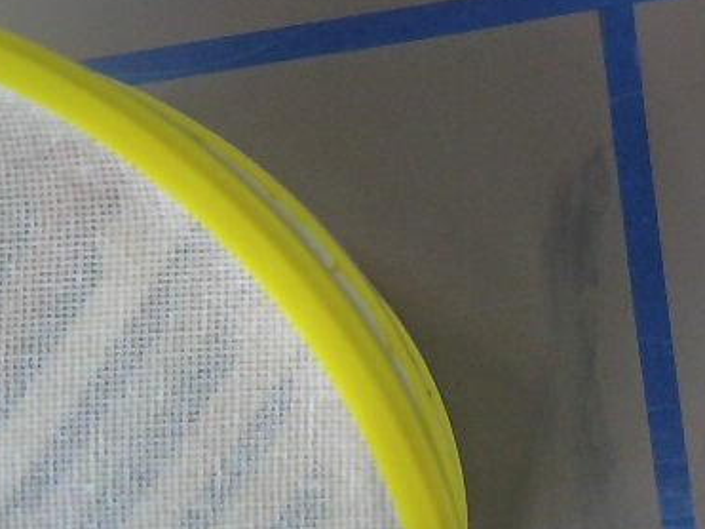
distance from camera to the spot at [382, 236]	0.264 m
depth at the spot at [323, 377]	0.148 m
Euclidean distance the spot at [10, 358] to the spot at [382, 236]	0.131 m
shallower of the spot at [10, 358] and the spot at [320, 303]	The spot at [320, 303]
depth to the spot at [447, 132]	0.261 m
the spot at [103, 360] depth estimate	0.155 m
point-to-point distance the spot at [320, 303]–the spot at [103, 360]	0.054 m
